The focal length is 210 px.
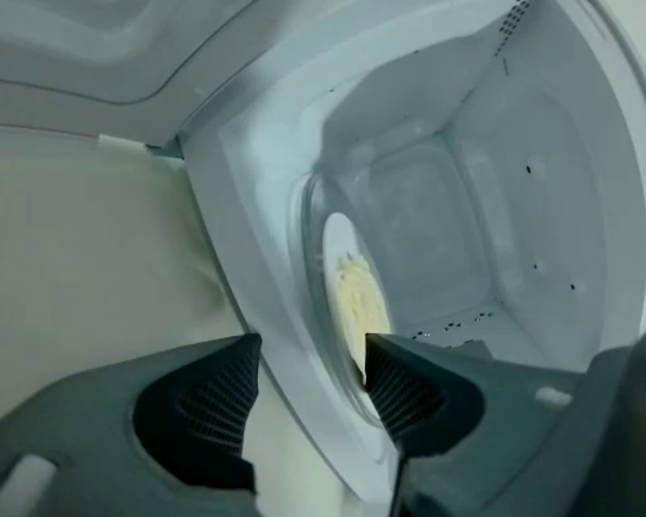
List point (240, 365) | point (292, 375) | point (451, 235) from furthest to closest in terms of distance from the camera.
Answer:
point (451, 235) > point (292, 375) > point (240, 365)

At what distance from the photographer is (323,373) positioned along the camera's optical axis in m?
0.105

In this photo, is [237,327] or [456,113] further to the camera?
[456,113]

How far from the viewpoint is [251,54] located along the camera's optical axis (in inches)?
2.05

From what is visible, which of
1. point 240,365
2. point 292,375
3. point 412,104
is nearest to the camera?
point 240,365

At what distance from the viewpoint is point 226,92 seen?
66 millimetres

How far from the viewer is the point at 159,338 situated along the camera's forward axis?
0.259ft

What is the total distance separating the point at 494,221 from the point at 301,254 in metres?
0.261

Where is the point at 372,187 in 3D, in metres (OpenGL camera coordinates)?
(0.077, 0.109, -0.301)

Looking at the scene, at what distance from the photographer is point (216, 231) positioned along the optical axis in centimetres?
9.5

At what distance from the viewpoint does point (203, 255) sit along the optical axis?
0.368 ft

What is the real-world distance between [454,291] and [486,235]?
10.0cm

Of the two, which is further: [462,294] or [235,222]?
[462,294]

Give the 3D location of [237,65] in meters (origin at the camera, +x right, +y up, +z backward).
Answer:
(-0.032, 0.072, -0.055)

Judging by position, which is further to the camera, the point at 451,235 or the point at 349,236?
the point at 451,235

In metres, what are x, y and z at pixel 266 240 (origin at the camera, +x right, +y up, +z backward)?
(-0.027, 0.008, -0.097)

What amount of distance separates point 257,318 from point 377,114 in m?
0.208

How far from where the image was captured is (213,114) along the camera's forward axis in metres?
0.075

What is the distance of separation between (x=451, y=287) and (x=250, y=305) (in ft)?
1.028

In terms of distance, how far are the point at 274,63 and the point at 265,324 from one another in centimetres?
11.8

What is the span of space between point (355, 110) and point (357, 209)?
172 millimetres

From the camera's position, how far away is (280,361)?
105mm

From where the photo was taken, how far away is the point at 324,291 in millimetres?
114
